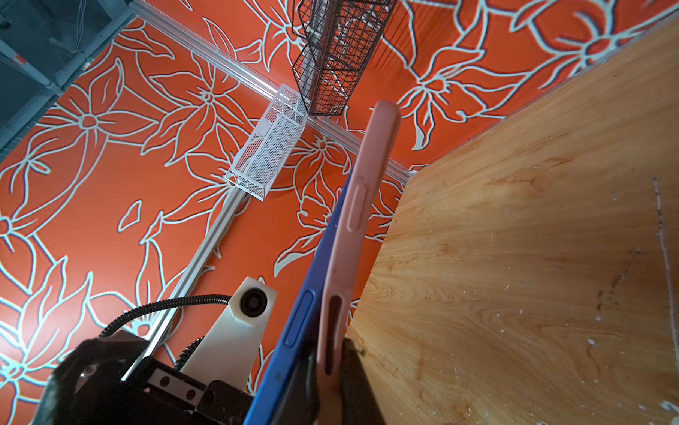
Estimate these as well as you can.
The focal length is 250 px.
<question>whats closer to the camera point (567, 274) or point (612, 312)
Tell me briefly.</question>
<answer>Looking at point (567, 274) and point (612, 312), the camera sits closer to point (612, 312).</answer>
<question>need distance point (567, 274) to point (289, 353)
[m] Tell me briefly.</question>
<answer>The distance of point (567, 274) from point (289, 353) is about 0.291 m.</answer>
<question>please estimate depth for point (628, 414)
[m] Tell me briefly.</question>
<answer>From where the picture was taken, point (628, 414) is about 0.179 m away.</answer>
